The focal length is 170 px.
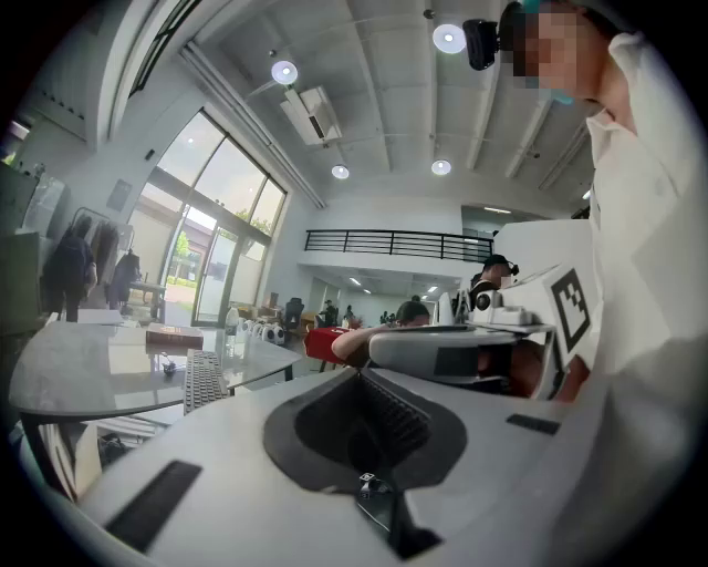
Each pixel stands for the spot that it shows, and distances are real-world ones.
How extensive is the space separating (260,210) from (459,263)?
548.7 cm

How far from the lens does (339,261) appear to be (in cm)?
478.5

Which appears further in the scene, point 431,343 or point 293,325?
point 293,325

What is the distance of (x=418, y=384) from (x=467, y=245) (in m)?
4.93

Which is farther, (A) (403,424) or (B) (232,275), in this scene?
(B) (232,275)

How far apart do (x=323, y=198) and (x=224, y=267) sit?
387.1 centimetres

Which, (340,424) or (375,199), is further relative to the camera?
(375,199)

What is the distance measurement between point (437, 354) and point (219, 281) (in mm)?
4489

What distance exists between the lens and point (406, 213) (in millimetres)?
4432

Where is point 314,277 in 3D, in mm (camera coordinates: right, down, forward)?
(-1459, -230, 5770)

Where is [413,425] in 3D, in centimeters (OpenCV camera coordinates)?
(2.6, 6.6, 6.1)

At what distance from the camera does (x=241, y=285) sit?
3.79 meters

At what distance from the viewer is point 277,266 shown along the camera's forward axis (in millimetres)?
4399

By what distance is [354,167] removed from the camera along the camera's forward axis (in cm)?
473.0

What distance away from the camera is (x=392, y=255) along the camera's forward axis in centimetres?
438.0

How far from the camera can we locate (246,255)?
384.7 centimetres

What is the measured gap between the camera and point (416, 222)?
4307mm

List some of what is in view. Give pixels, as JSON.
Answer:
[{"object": "keyboard", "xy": [201, 378]}]
